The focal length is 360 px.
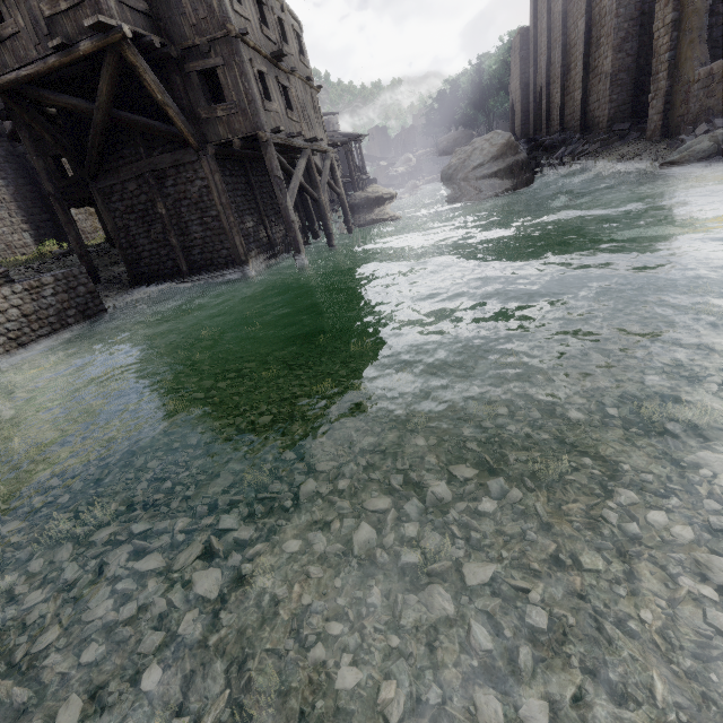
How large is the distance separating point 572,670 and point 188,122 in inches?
614

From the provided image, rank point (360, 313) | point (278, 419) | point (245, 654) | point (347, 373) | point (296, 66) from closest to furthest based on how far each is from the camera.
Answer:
point (245, 654) → point (278, 419) → point (347, 373) → point (360, 313) → point (296, 66)

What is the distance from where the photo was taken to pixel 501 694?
81.5 inches

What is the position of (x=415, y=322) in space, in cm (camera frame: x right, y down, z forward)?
(109, -79, 734)

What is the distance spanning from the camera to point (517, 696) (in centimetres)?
205

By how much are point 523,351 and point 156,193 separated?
14317 mm

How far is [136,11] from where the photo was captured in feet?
34.6

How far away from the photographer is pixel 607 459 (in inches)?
133

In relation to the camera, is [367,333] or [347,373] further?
[367,333]

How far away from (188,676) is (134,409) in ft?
15.3

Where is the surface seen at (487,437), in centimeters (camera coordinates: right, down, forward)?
(138, 84, 396)

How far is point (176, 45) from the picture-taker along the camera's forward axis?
1153 centimetres

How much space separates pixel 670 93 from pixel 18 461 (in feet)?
90.4

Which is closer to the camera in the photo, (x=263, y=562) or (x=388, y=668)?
(x=388, y=668)

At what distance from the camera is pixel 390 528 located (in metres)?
3.19

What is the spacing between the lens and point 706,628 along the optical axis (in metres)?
2.13

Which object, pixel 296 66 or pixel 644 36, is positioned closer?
pixel 296 66

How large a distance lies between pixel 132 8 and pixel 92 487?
13.5 meters

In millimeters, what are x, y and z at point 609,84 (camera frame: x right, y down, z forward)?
(14758, -16507, 21516)

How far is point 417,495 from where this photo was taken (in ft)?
11.3

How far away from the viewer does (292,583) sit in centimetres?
290

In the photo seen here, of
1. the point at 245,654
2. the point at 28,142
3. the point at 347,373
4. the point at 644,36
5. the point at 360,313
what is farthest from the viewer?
the point at 644,36

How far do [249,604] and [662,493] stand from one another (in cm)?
345
